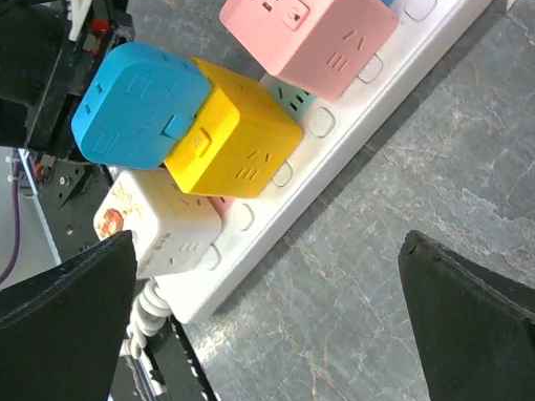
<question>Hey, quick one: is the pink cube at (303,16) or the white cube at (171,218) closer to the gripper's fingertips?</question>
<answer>the pink cube</answer>
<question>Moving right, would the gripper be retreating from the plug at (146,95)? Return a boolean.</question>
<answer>true</answer>
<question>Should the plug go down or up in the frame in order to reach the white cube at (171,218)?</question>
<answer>down</answer>
